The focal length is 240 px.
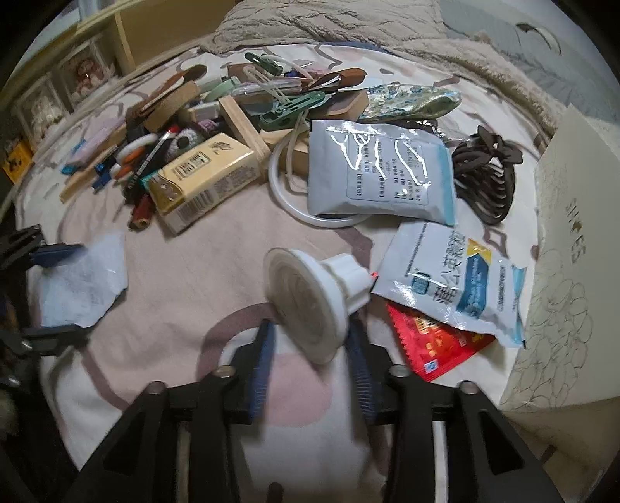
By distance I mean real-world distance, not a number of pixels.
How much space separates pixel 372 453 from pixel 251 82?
29.3 centimetres

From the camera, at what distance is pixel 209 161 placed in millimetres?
145

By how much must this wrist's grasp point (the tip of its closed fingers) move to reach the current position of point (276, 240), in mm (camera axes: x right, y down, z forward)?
(-21, -51, 9)

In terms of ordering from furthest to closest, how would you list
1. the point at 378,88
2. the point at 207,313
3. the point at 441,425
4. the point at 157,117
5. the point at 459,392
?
the point at 378,88 → the point at 157,117 → the point at 207,313 → the point at 441,425 → the point at 459,392

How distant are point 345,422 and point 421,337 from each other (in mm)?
55

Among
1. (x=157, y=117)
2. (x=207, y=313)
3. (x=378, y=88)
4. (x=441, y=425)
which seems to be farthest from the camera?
(x=378, y=88)

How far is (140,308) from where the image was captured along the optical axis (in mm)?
119

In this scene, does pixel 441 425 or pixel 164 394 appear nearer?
pixel 164 394

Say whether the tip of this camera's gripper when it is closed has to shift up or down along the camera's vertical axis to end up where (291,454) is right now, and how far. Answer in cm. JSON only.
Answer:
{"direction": "down", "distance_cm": 4.9}

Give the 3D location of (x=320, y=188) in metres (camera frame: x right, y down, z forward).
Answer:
(0.005, -0.045, 0.134)

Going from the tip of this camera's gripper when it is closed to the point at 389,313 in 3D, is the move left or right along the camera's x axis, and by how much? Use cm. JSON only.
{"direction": "right", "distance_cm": 3.8}

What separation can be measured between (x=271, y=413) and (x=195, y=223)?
125mm

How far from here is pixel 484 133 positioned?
126 mm

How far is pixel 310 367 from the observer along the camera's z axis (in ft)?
0.341

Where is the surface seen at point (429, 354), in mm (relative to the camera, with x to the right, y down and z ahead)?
(58, 44, 102)

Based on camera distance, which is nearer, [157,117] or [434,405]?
[434,405]

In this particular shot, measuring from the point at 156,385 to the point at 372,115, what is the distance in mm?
228

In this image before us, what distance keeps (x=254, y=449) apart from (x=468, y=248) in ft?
0.527

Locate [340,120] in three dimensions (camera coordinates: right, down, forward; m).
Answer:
(0.019, -0.098, 0.141)

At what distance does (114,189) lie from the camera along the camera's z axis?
171 mm

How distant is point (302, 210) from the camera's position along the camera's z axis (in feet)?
0.473

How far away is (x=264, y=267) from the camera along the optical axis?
120mm

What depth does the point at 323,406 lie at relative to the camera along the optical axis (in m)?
0.095

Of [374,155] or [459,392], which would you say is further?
[374,155]

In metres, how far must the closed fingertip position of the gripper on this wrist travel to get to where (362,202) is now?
0.078

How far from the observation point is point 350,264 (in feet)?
0.352

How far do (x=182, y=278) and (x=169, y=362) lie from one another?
0.050 m
